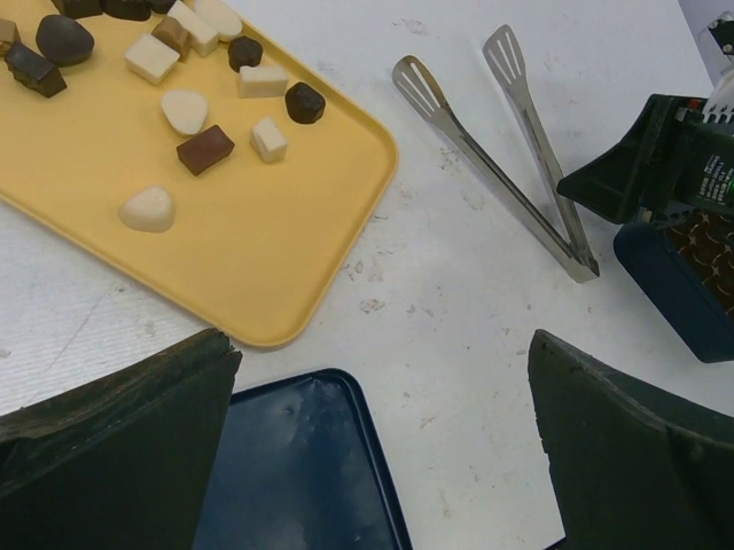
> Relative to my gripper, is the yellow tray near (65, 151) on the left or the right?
left
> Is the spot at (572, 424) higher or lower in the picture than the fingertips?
lower
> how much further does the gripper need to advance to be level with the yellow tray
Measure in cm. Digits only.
18.8
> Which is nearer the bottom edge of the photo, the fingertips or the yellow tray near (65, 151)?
the fingertips
